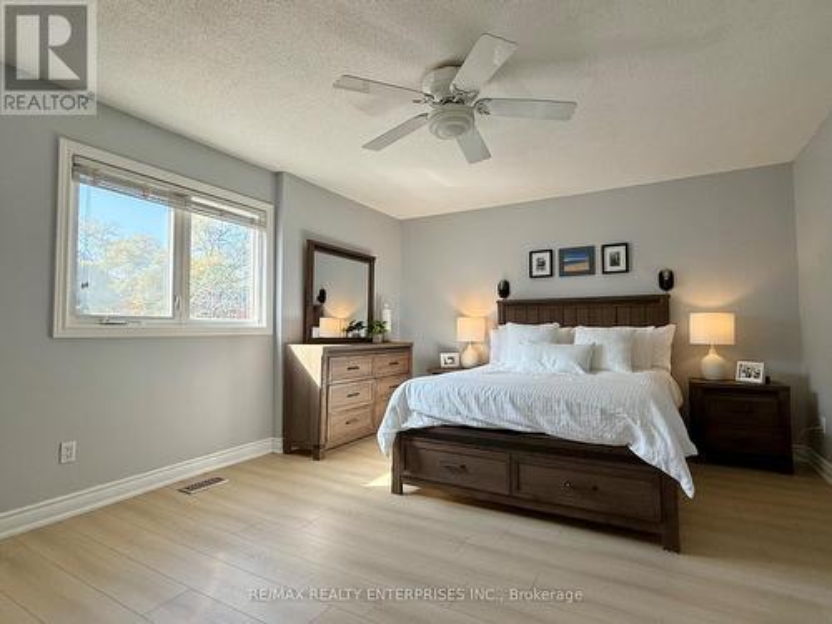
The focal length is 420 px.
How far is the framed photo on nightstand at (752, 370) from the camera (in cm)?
349.2
